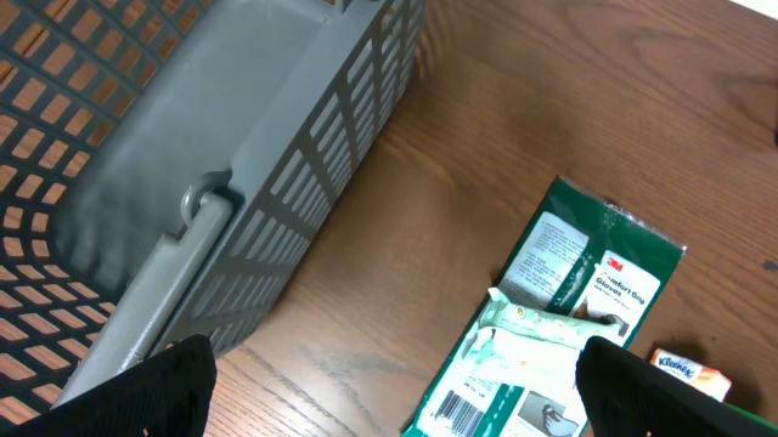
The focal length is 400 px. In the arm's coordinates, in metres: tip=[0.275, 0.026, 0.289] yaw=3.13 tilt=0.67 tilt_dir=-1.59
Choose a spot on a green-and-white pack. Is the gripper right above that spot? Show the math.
Green-and-white pack: at (587, 271)
Going straight down, the gripper lands at: (389, 319)
Offset right in the picture ≈ 0.190 m
Offset up in the picture ≈ 0.046 m
Picture right, in the arm's axes = (cos(yaw), sin(yaw)) = (cos(3.13), sin(3.13)) = (-1.000, 0.012)
Picture up, in the arm's axes = (-sin(yaw), cos(yaw)) = (-0.012, -1.000)
Move = offset right × picture right + offset up × picture up = 0.190 × (-1.000, 0.012) + 0.046 × (-0.012, -1.000) = (-0.191, -0.044) m
New position = tip + move = (0.275, 0.026) + (-0.191, -0.044) = (0.084, -0.018) m
Length of the move = √((-0.191)² + (-0.044)²) = 0.196 m
Lined up (within 0.02 m)? 0.196 ≥ 0.02, so no
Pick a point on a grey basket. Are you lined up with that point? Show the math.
Grey basket: at (182, 155)
Going straight down, the gripper lands at: (389, 319)
Offset right in the picture ≈ -0.213 m
Offset up in the picture ≈ 0.162 m
Picture right, in the arm's axes = (cos(yaw), sin(yaw)) = (cos(3.13), sin(3.13)) = (-1.000, 0.012)
Picture up, in the arm's axes = (-sin(yaw), cos(yaw)) = (-0.012, -1.000)
Move = offset right × picture right + offset up × picture up = -0.213 × (-1.000, 0.012) + 0.162 × (-0.012, -1.000) = (0.211, -0.165) m
New position = tip + move = (0.275, 0.026) + (0.211, -0.165) = (0.486, -0.139) m
Length of the move = √(0.211² + (-0.165)²) = 0.268 m
Lined up (within 0.02 m)? 0.268 ≥ 0.02, so no
